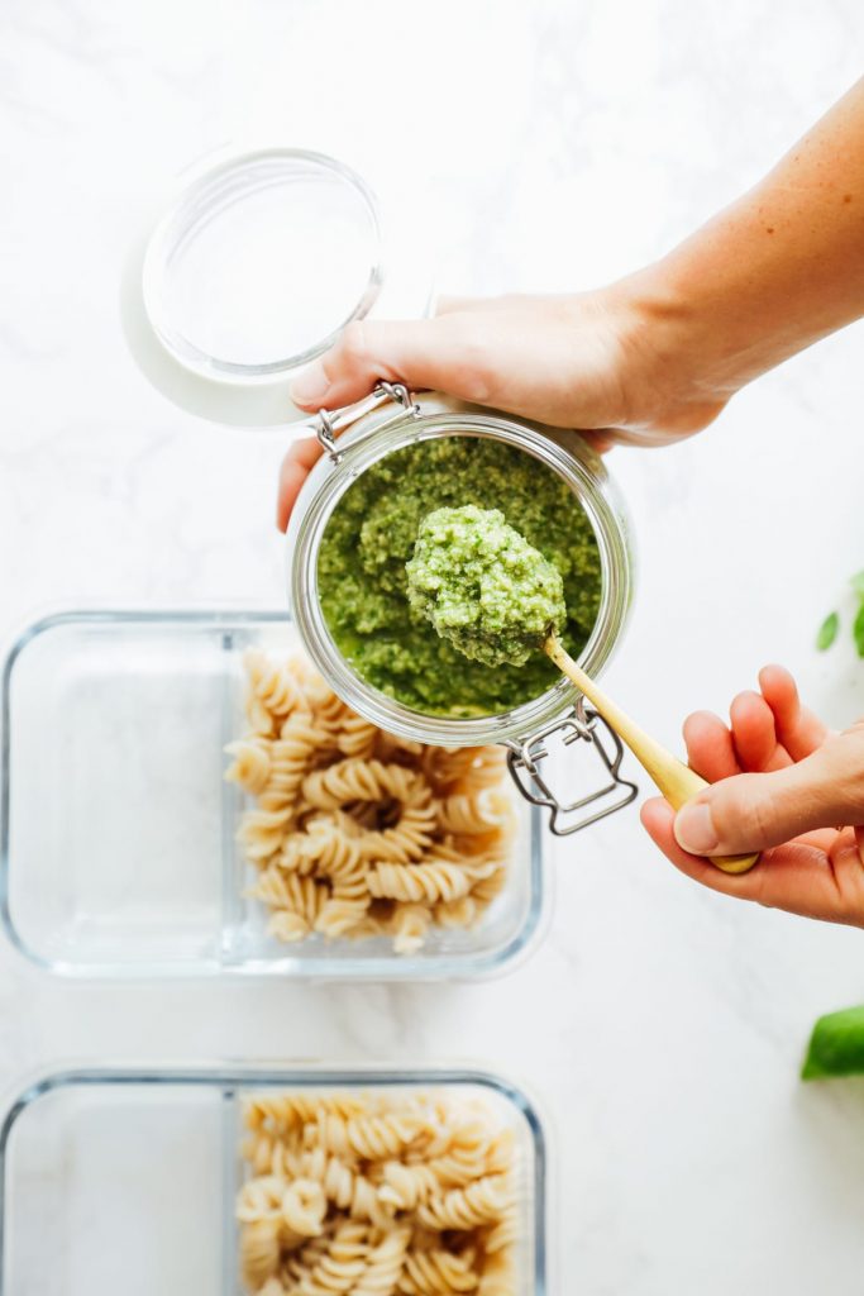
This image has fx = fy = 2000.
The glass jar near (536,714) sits 61.2 cm from the camera.
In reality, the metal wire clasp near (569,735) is 3.6 cm wide.
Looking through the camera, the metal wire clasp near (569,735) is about 61.0 cm away.
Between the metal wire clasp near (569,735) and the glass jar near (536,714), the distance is 1.2 cm.
